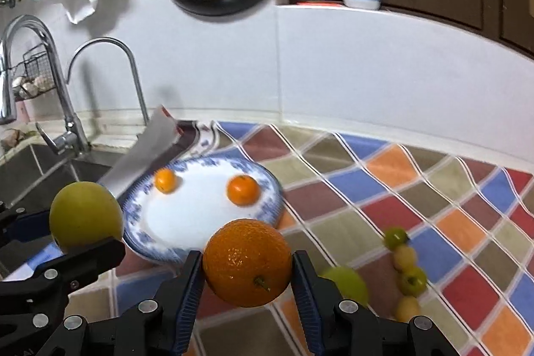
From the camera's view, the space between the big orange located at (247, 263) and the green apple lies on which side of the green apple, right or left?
Left
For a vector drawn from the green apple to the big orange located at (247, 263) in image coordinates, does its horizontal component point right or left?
Left
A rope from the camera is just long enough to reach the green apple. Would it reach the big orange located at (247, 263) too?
Yes
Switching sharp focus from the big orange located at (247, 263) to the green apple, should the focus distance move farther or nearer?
Farther
